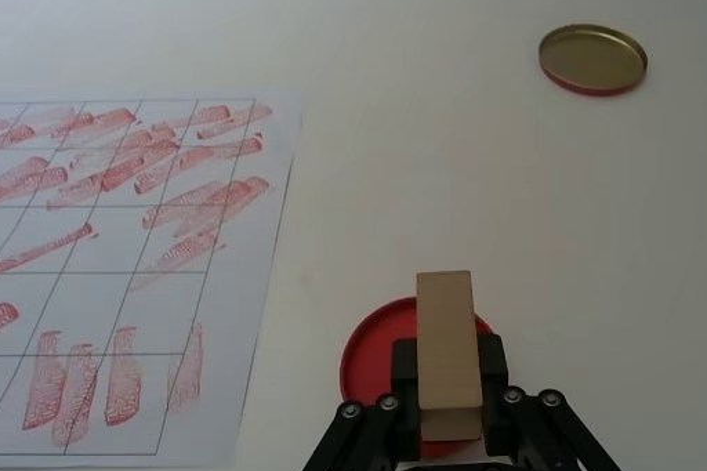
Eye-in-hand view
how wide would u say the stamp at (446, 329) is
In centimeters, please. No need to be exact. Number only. 2
